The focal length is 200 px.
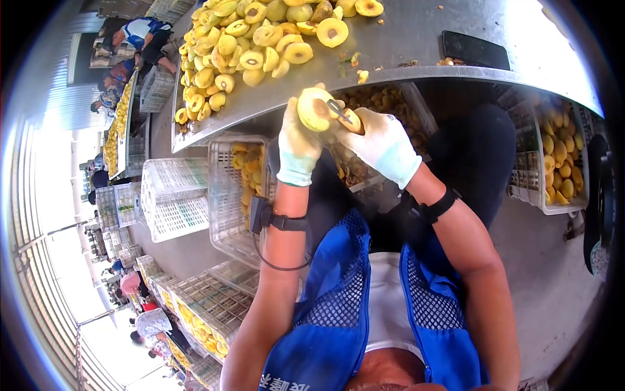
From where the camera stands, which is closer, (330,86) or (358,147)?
(358,147)

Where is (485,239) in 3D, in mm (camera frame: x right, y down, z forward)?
(277, 59, 221)

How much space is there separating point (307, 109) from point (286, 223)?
0.649 ft

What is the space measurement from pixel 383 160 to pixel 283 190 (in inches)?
7.14

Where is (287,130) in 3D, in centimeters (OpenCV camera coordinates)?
(-3.7, -11.3, 30.1)

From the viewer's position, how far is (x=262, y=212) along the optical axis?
361 millimetres

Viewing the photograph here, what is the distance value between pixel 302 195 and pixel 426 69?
333mm

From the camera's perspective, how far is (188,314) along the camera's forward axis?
70.1 cm

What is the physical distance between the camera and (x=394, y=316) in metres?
0.217

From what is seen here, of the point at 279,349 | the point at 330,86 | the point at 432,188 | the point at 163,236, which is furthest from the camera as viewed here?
the point at 163,236

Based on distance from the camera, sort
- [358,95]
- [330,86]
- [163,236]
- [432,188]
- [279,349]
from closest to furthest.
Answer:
1. [279,349]
2. [432,188]
3. [330,86]
4. [358,95]
5. [163,236]

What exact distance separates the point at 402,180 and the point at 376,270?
157 millimetres

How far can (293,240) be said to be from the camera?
1.249 feet

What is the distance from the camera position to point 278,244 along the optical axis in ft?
1.214

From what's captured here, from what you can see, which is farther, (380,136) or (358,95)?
(358,95)

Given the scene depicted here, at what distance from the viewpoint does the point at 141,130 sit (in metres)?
1.854

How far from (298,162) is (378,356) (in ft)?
0.996

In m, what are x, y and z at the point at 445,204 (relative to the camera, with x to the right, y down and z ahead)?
(0.196, 0.004, 0.243)

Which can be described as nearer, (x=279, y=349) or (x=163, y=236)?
(x=279, y=349)

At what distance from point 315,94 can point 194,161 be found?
1034 millimetres

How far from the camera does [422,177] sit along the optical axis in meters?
0.247

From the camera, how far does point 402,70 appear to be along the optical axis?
0.898ft

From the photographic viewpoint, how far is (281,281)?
34.7cm
